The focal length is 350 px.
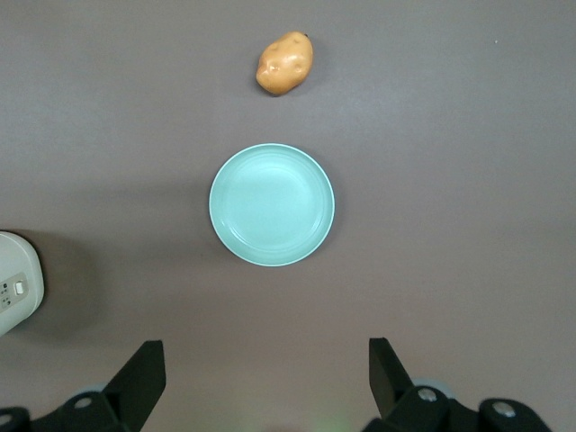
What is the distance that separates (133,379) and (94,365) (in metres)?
0.654

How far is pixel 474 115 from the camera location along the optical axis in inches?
21.52

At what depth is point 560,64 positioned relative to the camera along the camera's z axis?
531mm

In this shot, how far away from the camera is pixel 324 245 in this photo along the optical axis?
0.591 meters

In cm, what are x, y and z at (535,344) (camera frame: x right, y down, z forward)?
(45.2, 23.7, 63.6)

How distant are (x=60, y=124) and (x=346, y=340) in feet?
1.975

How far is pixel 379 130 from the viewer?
0.550 meters

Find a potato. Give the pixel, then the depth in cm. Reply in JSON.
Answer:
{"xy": [285, 63], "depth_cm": 48.1}

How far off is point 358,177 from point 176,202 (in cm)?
30.2

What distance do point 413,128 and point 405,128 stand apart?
0.043 feet

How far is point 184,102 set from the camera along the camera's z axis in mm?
539

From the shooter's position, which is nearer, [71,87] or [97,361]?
[71,87]

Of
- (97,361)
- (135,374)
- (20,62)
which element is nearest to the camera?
(135,374)

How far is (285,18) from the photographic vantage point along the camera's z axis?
51.5cm

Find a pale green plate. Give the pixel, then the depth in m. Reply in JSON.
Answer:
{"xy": [272, 203], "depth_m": 0.565}

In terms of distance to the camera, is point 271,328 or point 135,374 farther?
point 271,328

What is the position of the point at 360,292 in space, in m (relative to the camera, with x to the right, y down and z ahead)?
(0.120, 0.133, 0.610)

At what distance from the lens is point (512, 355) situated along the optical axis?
64.1 centimetres

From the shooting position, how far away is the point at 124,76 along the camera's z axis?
530 millimetres
